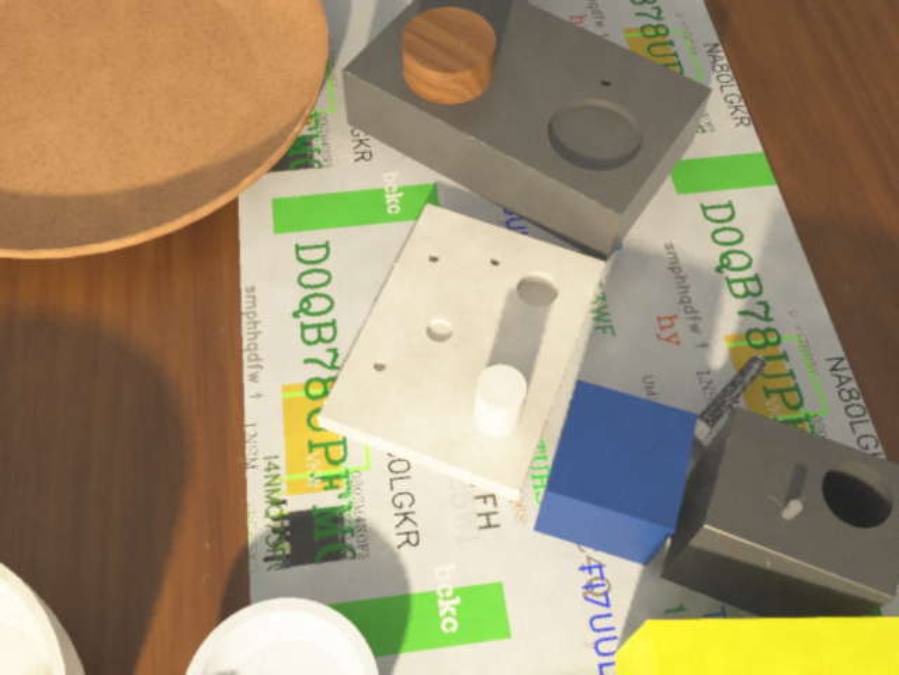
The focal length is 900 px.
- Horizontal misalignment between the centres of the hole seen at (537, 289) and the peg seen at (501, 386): 7 centimeters
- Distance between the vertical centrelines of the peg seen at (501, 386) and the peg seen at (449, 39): 18 centimeters
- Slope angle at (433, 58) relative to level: 0°
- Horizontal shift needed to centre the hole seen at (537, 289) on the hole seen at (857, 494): 16 centimeters
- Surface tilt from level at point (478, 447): 0°
